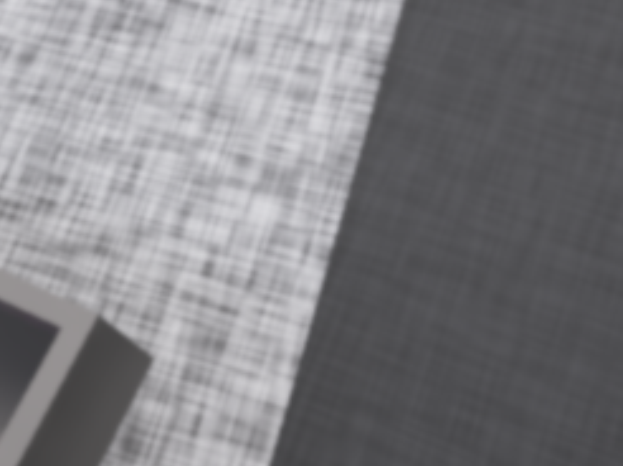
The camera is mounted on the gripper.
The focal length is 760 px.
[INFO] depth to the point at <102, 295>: 0.19 m
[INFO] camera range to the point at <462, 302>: 0.19 m
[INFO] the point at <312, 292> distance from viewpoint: 0.19 m
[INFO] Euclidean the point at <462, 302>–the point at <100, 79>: 0.12 m
